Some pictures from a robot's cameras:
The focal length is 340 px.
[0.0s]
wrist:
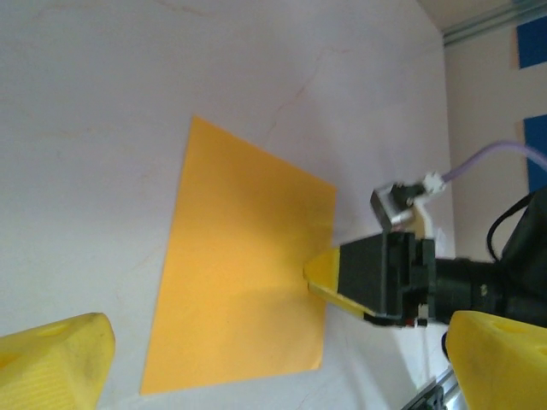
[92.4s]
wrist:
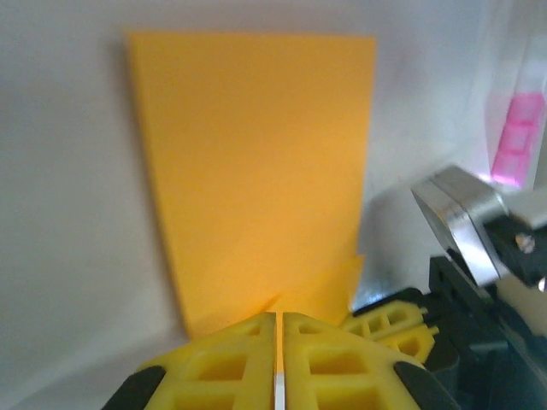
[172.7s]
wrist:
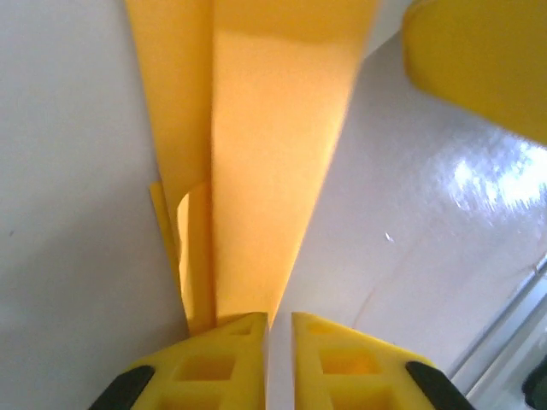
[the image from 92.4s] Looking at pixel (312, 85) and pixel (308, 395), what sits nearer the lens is pixel (308, 395).
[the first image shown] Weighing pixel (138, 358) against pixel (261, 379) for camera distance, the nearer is pixel (138, 358).
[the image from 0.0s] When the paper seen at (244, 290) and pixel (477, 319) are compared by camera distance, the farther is the paper seen at (244, 290).
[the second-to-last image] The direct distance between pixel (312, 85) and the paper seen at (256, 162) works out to 3.9cm.
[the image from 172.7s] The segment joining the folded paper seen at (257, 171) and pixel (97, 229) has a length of 3.6cm.
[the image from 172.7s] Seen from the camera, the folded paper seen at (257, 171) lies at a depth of 7.8cm.
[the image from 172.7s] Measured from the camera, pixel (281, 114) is 7.7cm away.
